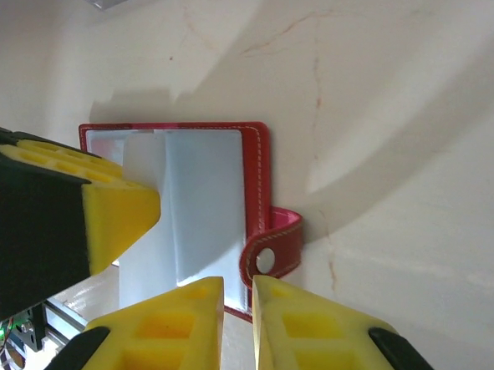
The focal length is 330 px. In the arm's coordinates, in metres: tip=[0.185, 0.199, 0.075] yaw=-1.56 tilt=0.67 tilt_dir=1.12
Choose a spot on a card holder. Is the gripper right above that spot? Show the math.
Card holder: pixel (220, 227)
Spot straight below the gripper: (322, 229)
Offset right in the picture ≈ -0.051 m
Offset up in the picture ≈ -0.006 m
Picture right, in the arm's axes = (cos(yaw), sin(yaw)) = (cos(-1.56), sin(-1.56)) = (0.011, -1.000)
Picture up, in the arm's axes = (-sin(yaw), cos(yaw)) = (1.000, 0.011)
Move = offset right × picture right + offset up × picture up = -0.051 × (0.011, -1.000) + (-0.006) × (1.000, 0.011) = (-0.007, 0.051) m
Target = tip + move = (0.185, 0.199) + (-0.007, 0.051) = (0.178, 0.250) m
Length of the move = √((-0.007)² + 0.051²) = 0.051 m
Lined up (within 0.02 m)? 0.051 ≥ 0.02, so no
